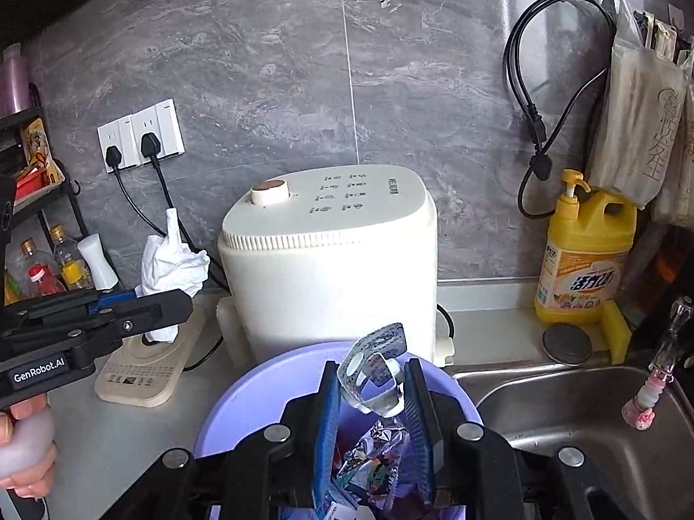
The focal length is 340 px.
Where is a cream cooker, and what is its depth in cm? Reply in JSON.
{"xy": [331, 257], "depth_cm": 24.7}
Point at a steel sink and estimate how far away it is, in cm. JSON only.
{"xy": [580, 417], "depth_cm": 45.6}
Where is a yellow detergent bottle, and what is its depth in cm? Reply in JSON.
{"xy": [585, 257], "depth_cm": 40.1}
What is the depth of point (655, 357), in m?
0.375
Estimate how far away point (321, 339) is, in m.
0.284
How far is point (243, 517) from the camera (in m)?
0.052
